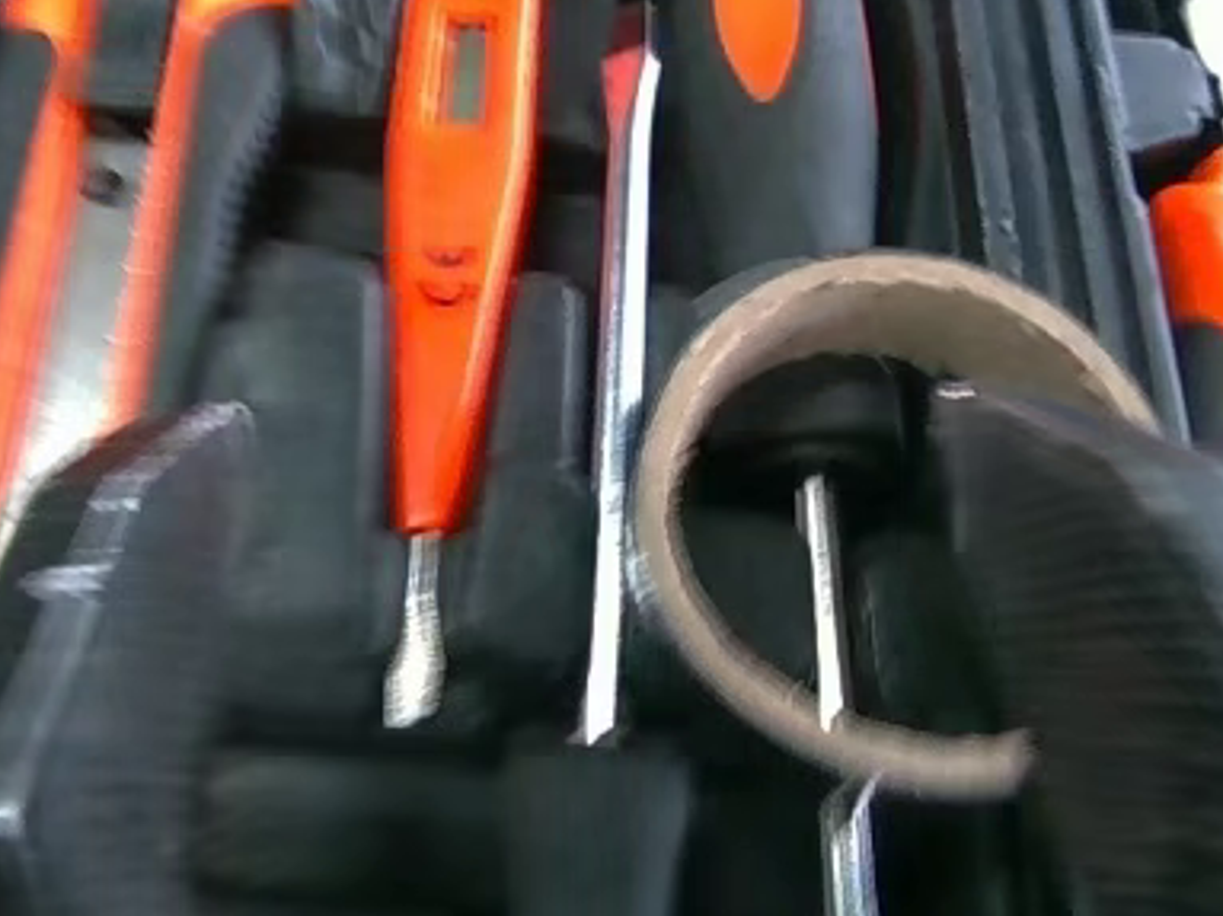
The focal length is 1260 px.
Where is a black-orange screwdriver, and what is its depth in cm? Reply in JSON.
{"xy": [461, 129], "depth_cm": 15.3}
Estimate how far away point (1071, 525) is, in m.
0.081
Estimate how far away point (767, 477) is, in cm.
13.6
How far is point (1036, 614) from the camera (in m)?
0.086
